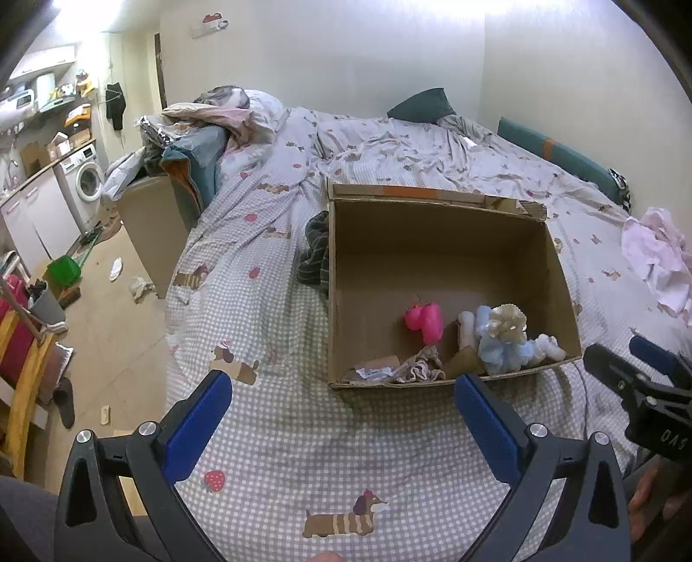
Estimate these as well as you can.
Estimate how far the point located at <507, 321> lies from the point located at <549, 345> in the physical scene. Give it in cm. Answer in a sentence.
The Euclidean distance from the point located at <549, 345> to the point located at <507, 321> measures 8.6 cm.
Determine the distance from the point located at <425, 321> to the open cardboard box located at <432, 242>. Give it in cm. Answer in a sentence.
Between the point located at <425, 321> and the open cardboard box located at <432, 242>, the distance is 11.1 cm.
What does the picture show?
An open cardboard box holding a few small items, including a bright pink one, sits on a bed with dachshund-patterned bedding, with gripper arms in front and a washing machine in the background.
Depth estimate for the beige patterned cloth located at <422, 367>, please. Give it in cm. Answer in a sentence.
From the lens, the beige patterned cloth located at <422, 367> is about 26.2 cm away.
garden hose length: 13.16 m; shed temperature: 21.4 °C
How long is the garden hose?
13.16 m
